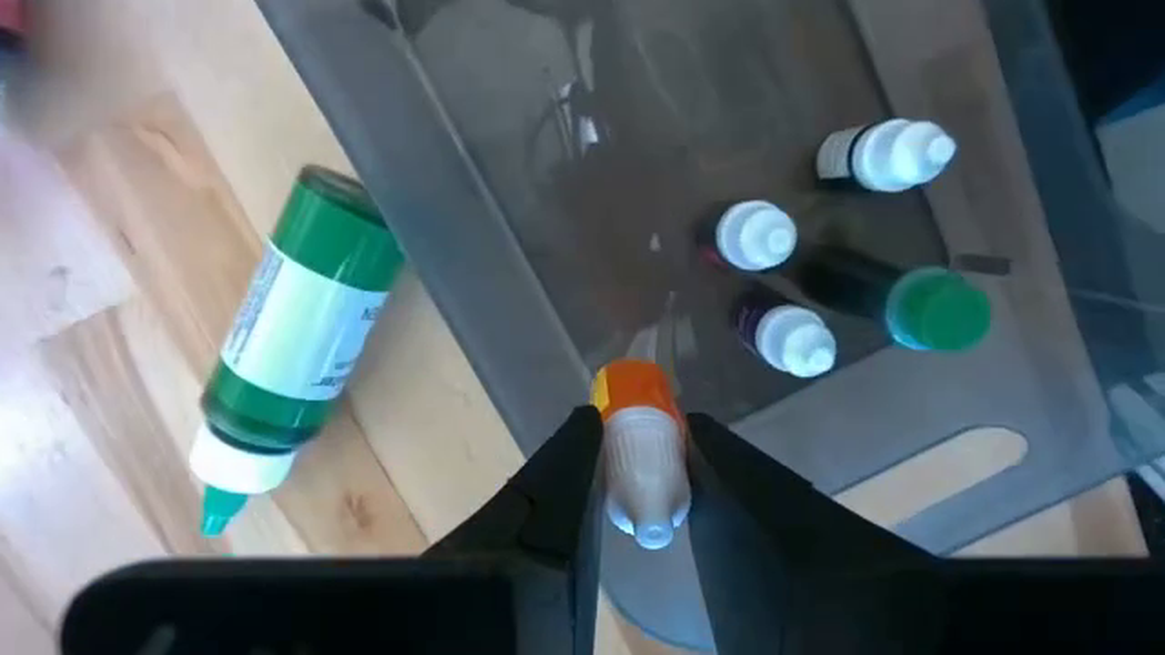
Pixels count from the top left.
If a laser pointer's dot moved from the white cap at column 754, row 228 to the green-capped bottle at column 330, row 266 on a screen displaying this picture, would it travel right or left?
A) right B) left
B
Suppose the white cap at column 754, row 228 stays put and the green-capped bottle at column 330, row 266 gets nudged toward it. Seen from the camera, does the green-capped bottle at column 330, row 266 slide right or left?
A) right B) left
A
